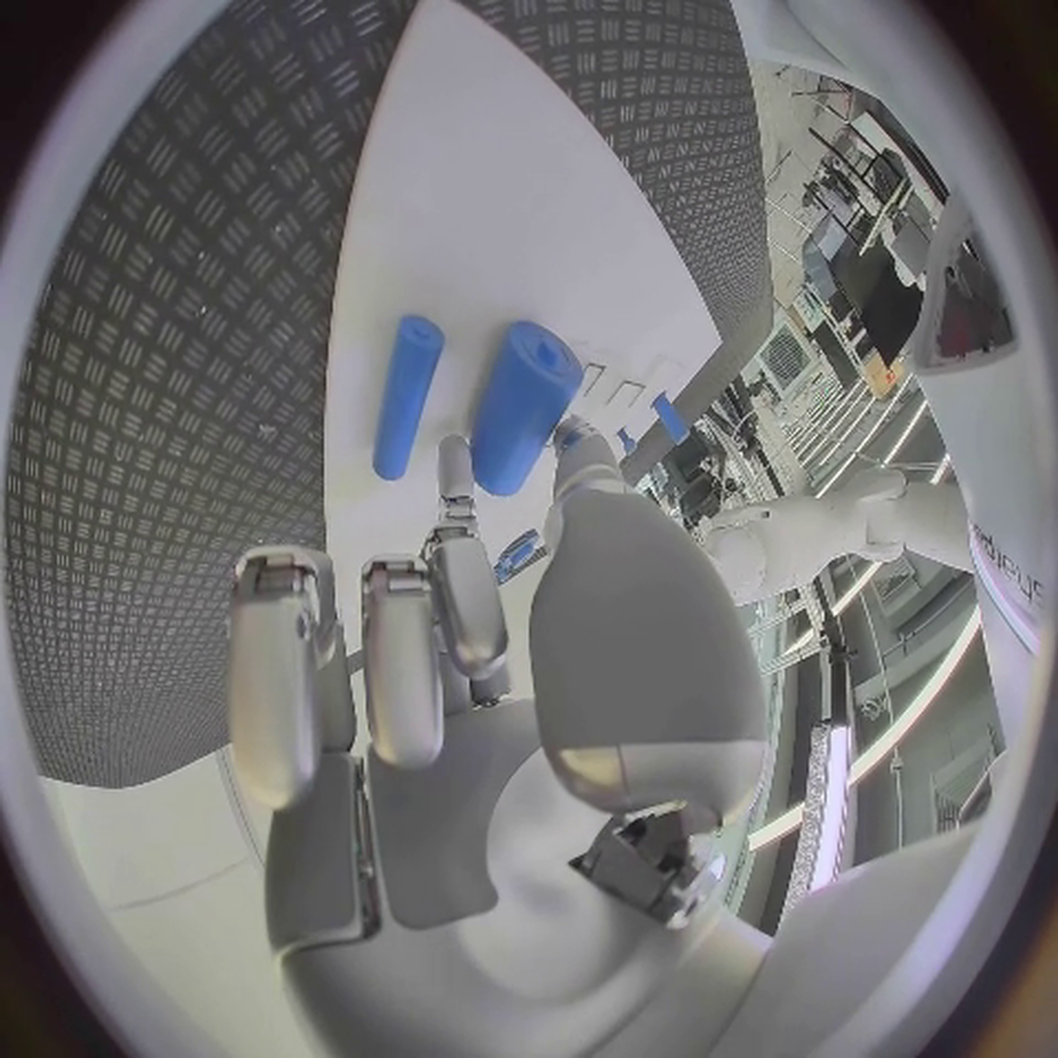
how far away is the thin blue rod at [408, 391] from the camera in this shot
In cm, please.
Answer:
8.5 centimetres.
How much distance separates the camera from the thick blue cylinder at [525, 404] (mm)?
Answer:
109 millimetres.
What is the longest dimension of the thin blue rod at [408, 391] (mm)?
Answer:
50 millimetres.
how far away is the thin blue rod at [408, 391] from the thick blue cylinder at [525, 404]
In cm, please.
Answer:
4.4 centimetres.
